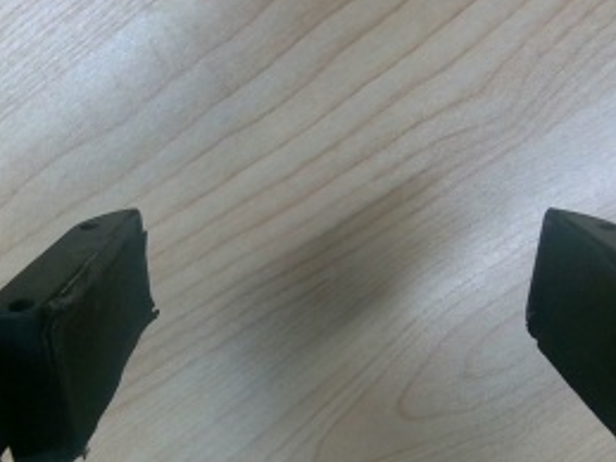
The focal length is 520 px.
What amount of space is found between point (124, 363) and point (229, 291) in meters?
0.052

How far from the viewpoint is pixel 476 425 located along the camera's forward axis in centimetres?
14.6

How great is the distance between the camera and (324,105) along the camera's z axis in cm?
13.8

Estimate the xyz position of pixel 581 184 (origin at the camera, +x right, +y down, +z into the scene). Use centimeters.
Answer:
(7.3, -1.2, 13.8)

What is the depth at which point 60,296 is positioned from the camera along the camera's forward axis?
0.073 meters

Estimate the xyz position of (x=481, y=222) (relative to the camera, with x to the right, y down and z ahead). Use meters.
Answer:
(0.047, -0.002, 0.140)

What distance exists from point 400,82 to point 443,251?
4.6cm

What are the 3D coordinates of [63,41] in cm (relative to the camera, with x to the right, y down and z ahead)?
(-6.5, -5.0, 13.8)

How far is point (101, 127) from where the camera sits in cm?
14.1

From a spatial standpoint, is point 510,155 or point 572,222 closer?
point 572,222

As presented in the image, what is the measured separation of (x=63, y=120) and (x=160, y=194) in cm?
3.3

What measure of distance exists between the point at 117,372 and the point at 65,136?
0.259 ft

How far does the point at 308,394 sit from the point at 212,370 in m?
0.028

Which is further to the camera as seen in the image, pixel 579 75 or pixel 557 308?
pixel 579 75

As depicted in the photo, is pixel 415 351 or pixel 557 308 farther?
pixel 415 351

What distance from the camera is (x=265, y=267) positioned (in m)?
0.143

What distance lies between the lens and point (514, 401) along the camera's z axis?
5.70 inches

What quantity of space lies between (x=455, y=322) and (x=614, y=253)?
65 millimetres

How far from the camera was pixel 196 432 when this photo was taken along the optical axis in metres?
0.149

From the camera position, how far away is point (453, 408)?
0.478ft

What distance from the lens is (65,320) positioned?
71mm
